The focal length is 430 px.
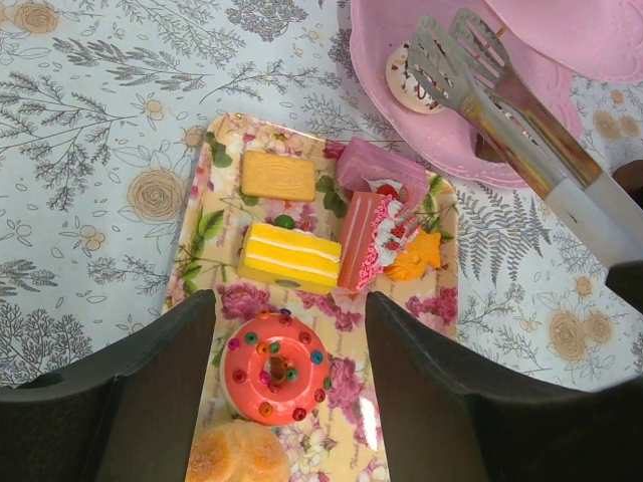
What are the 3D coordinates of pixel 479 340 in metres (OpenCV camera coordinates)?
(0.128, 0.081, 0.357)

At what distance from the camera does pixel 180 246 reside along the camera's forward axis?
27.5 cm

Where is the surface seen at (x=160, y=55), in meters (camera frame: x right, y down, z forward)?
(-0.125, -0.144, 0.328)

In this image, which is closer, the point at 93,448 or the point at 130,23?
the point at 93,448

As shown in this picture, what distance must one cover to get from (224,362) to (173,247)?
0.087 metres

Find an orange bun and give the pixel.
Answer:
[236,454]

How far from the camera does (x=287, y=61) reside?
0.371 metres

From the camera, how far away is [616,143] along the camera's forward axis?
503 mm

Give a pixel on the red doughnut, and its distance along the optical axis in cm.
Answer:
(274, 368), 26.4 cm

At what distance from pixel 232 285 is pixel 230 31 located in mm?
218

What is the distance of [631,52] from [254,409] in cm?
38.7

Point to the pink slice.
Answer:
(365,239)

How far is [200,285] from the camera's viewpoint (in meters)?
0.285

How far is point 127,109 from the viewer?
1.002 feet

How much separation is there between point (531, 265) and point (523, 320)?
0.178ft

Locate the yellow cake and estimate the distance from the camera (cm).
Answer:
(289,257), 28.3 cm

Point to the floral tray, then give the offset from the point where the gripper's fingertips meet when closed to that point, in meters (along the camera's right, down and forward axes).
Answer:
(432,301), offset (0.098, 0.028, 0.199)

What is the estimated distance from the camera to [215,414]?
264 millimetres

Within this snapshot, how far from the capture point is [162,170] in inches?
11.89

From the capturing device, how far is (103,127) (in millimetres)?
295

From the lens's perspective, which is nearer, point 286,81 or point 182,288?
point 182,288

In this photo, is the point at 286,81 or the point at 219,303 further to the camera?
the point at 286,81

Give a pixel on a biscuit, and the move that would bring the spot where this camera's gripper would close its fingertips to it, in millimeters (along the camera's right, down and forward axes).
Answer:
(278, 175), offset (-21, -69, 171)
